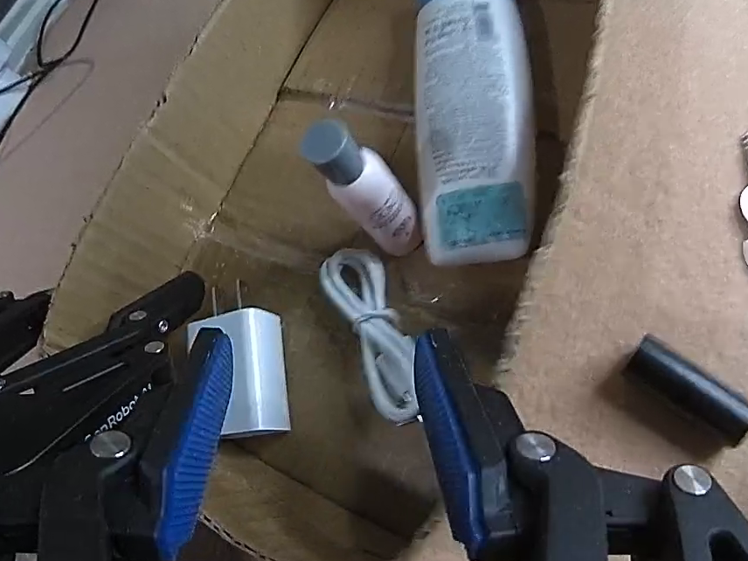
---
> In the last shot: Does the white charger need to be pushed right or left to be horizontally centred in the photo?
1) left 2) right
2
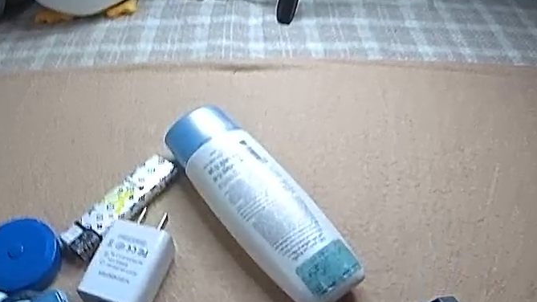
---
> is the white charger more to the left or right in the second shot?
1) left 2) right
1
